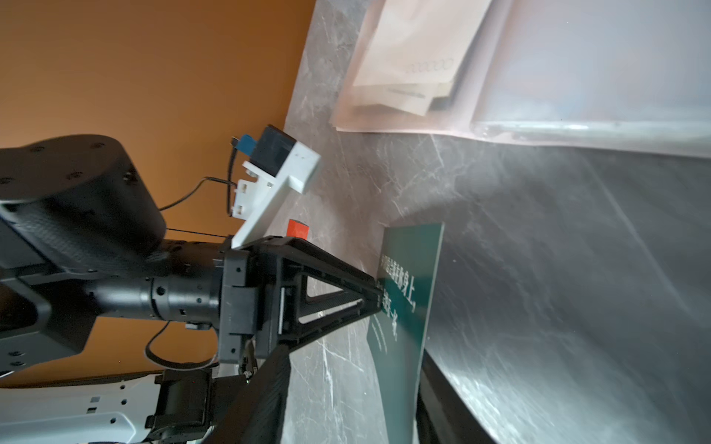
The distance between the camera and pixel [561, 30] comes out to 0.11 m.
Straight-line distance, pixel [117, 345] to pixel [173, 154]: 0.46 m.
Looking at pixel [368, 75] and pixel [533, 207], the one further back is pixel [368, 75].
Seen from the camera, pixel [607, 170] lies at a depth of 0.11 m.
The z-distance from the camera to pixel [173, 154] is 0.54 m.
Of pixel [490, 99] and pixel [117, 345], the one in front from the camera's view is pixel [490, 99].
